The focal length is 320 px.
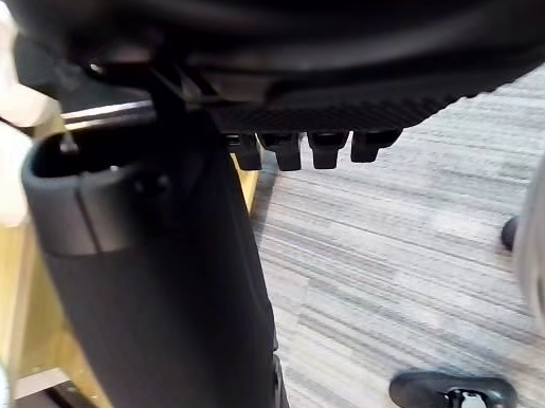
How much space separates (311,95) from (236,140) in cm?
4.9

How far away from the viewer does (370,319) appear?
22.85 inches

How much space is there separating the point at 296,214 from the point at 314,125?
611mm

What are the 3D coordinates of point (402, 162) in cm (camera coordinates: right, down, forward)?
(23.4, -7.5, 56.7)

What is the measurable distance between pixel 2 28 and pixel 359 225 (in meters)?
0.544

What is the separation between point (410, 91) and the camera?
54 mm

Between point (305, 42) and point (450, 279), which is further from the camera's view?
point (450, 279)

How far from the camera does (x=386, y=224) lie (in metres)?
0.576

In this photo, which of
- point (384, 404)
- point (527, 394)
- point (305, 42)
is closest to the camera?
point (305, 42)

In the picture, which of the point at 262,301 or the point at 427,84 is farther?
the point at 262,301

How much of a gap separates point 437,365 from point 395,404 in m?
0.107

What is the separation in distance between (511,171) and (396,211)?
0.182 m

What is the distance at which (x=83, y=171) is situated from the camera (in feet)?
0.173

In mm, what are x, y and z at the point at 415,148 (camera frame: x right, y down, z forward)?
(252, -98, 556)

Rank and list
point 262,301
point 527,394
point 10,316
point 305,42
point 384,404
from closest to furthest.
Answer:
point 305,42 → point 262,301 → point 10,316 → point 527,394 → point 384,404

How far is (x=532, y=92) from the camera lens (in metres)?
0.472

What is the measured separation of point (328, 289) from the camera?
0.629m

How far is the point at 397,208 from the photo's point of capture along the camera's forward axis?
567 mm

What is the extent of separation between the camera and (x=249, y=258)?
0.071m

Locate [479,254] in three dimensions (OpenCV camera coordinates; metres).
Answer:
(0.331, 0.080, 0.494)

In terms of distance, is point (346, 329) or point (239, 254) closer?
point (239, 254)

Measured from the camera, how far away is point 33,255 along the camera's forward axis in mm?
344

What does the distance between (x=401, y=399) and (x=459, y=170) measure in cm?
39.3
